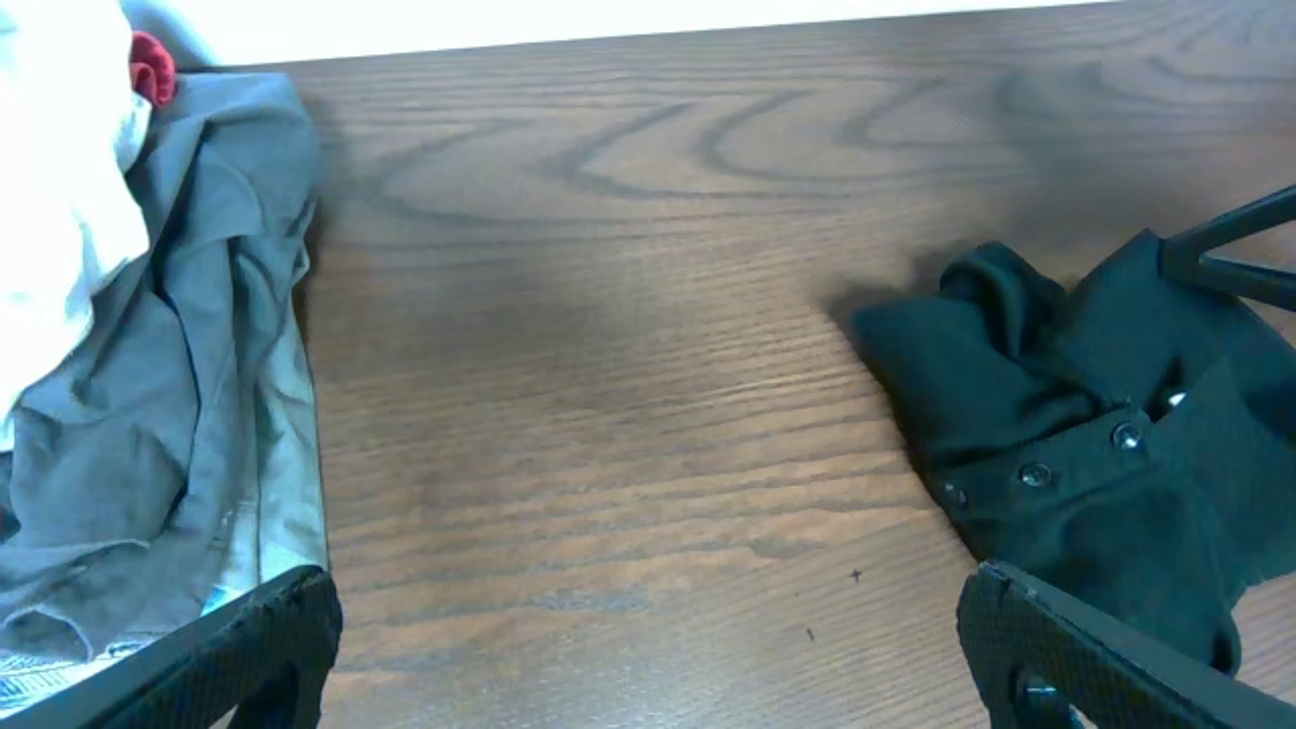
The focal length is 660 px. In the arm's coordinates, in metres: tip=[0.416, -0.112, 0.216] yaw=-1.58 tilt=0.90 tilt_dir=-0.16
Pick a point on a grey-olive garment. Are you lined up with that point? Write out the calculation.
Grey-olive garment: pixel (128, 468)
Spot straight below the gripper: (557, 641)
Gap right in the image ≈ -0.148 m
Gap up in the image ≈ 0.048 m
Image right, in the arm's axes = (cos(yaw), sin(yaw)) = (cos(-1.58), sin(-1.58)) = (-0.009, -1.000)
Image up, in the arm's axes = (-sin(yaw), cos(yaw)) = (1.000, -0.009)
Move = gap right × image right + gap up × image up = -0.148 × (-0.009, -1.000) + 0.048 × (1.000, -0.009) = (0.049, 0.148) m
Goal = tip + move = (0.416, -0.112) + (0.049, 0.148) = (0.465, 0.036) m
Distance to move = √(0.049² + 0.148²) = 0.156 m
Lined up (within 0.02 m)? 0.156 ≥ 0.02, so no
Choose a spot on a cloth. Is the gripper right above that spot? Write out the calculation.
Cloth: pixel (1114, 487)
Spot straight below the gripper: (557, 641)
Gap right in the image ≈ 0.253 m
Gap up in the image ≈ 0.069 m
Image right, in the arm's axes = (cos(yaw), sin(yaw)) = (cos(-1.58), sin(-1.58)) = (-0.009, -1.000)
Image up, in the arm's axes = (-sin(yaw), cos(yaw)) = (1.000, -0.009)
Move = gap right × image right + gap up × image up = 0.253 × (-0.009, -1.000) + 0.069 × (1.000, -0.009) = (0.067, -0.254) m
Goal = tip + move = (0.416, -0.112) + (0.067, -0.254) = (0.483, -0.366) m
Distance to move = √(0.067² + (-0.254)²) = 0.263 m
Lined up (within 0.02 m)? 0.263 ≥ 0.02, so no
